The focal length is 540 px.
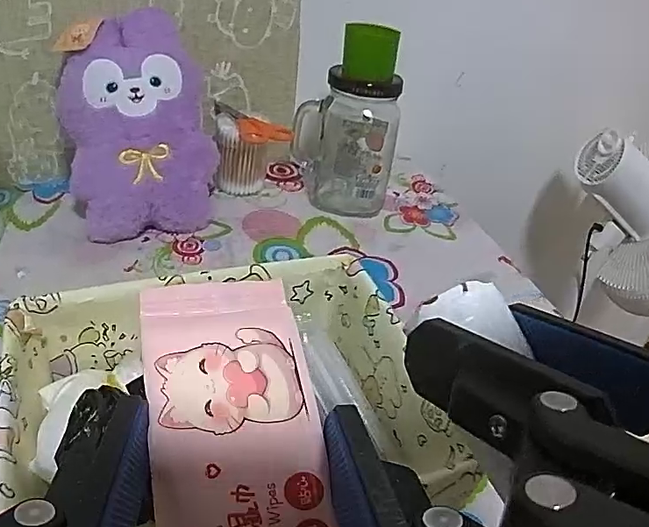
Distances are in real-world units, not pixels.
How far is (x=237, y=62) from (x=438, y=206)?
0.887 feet

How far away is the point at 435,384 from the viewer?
117mm

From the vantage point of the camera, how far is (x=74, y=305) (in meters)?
0.253

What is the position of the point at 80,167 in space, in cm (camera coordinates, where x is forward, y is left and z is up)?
(43.6, 21.3, 8.6)

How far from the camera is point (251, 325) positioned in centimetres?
13.3

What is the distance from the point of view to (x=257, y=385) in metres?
0.122

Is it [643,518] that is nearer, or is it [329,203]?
[643,518]

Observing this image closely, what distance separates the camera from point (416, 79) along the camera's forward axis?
25.36 inches

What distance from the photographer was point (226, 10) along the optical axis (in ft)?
1.682

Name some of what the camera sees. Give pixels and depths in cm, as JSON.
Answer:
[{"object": "wipes", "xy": [236, 434], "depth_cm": 11.3}]

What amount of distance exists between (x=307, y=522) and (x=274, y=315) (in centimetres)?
5.3

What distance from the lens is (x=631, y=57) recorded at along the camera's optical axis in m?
0.755

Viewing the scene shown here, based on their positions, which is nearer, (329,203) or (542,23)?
(329,203)

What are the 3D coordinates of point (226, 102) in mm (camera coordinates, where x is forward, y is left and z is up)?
(573, 104, 179)

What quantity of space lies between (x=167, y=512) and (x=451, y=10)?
65.1 centimetres

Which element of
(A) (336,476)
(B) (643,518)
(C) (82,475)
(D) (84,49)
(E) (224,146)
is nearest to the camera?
(B) (643,518)

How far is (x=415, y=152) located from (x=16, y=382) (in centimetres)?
59.6

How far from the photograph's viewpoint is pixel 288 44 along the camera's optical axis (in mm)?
559
